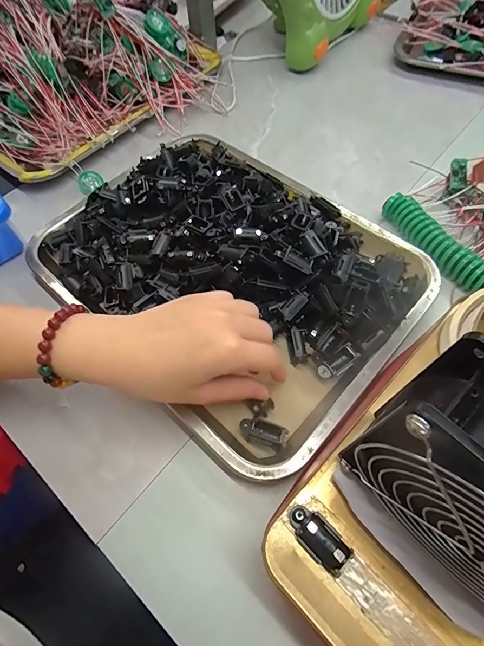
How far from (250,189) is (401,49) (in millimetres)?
396

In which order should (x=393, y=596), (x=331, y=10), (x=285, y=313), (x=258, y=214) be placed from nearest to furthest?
(x=393, y=596) < (x=285, y=313) < (x=258, y=214) < (x=331, y=10)

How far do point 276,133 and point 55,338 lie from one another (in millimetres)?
389

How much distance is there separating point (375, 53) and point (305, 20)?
0.144 meters

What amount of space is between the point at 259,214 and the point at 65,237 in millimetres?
206

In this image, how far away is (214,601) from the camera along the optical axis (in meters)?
0.246

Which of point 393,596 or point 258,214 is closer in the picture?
point 393,596

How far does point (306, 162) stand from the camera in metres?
0.442

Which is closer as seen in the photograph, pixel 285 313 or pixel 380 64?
pixel 285 313

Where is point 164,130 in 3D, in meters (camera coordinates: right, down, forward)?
(-0.104, -0.256, 0.476)

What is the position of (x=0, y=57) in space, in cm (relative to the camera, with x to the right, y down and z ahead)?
(-28.5, -31.4, 42.2)

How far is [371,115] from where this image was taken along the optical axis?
47.8 cm

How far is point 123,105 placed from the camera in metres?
0.473

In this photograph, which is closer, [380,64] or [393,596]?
[393,596]

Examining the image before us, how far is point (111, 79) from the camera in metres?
0.465

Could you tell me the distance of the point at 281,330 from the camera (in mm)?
320

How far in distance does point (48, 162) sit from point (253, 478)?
42.3 cm

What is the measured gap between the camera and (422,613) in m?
0.180

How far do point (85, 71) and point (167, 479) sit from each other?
19.65 inches

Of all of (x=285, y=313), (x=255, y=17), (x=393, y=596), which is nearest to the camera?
(x=393, y=596)

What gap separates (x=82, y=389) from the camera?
31.0 cm

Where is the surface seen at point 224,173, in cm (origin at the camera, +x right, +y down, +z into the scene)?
(-1.8, -15.7, 37.5)

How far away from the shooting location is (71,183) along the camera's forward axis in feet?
1.432
